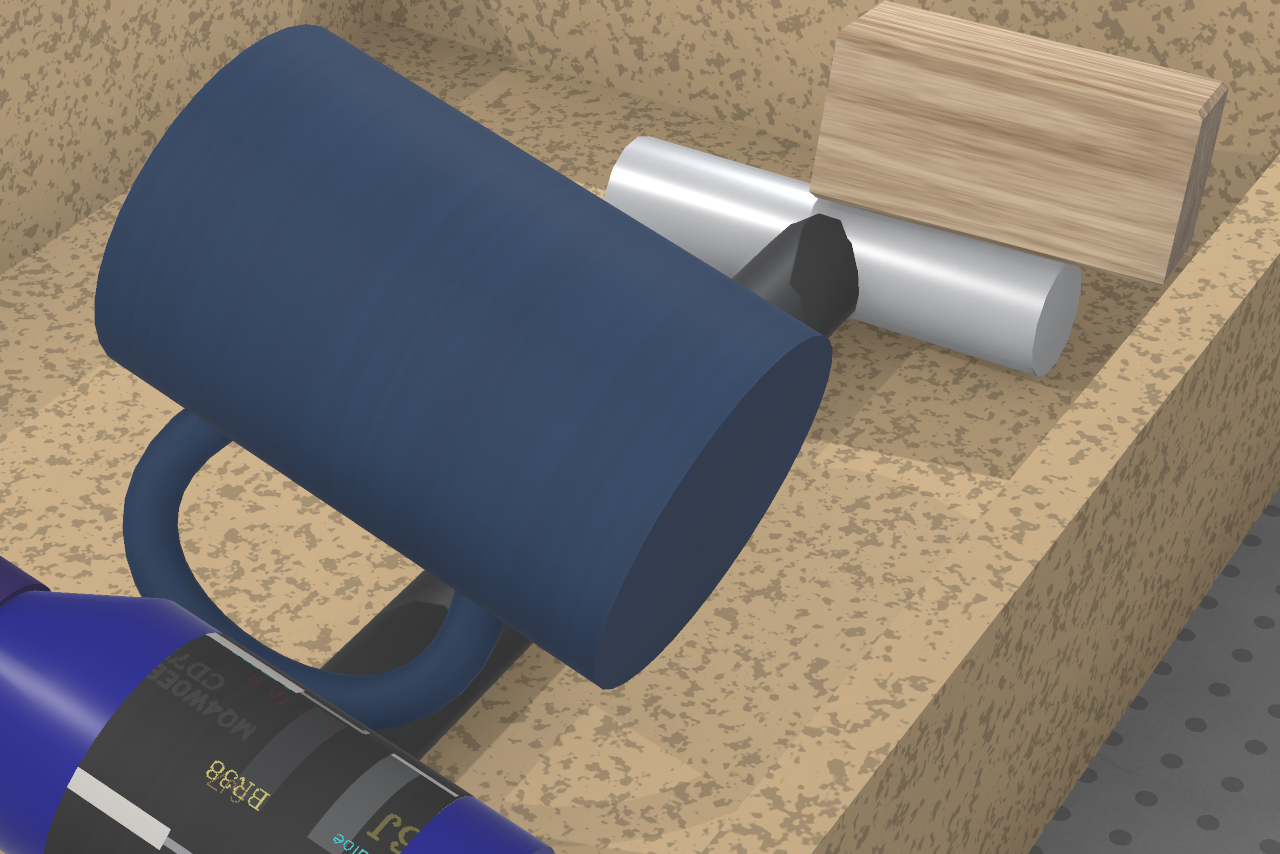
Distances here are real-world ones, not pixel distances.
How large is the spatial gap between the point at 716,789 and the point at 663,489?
0.297 ft

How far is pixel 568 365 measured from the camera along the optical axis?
17.37 inches

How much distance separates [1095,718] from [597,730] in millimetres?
93

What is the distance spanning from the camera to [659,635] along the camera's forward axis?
48.2 cm

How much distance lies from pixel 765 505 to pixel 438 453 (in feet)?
0.25

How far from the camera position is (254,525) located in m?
0.57

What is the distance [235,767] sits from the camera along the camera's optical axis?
0.42 meters

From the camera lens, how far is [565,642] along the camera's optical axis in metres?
0.45

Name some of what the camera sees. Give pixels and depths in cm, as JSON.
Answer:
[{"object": "mug", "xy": [444, 368], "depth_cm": 44.5}]

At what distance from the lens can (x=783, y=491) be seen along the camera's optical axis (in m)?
0.58

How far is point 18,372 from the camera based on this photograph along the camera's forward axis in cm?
61.4

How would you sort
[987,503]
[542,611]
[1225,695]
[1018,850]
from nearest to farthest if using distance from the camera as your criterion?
[542,611]
[1018,850]
[1225,695]
[987,503]

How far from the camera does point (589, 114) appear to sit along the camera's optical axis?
2.341ft

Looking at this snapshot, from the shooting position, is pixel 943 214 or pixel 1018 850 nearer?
pixel 1018 850

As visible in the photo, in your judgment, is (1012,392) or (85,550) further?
(1012,392)

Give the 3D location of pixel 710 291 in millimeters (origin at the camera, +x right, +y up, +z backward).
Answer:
(12, 23, -455)

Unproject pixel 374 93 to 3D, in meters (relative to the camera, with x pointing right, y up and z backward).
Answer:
(-0.046, 0.057, -0.470)

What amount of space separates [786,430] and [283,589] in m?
0.12
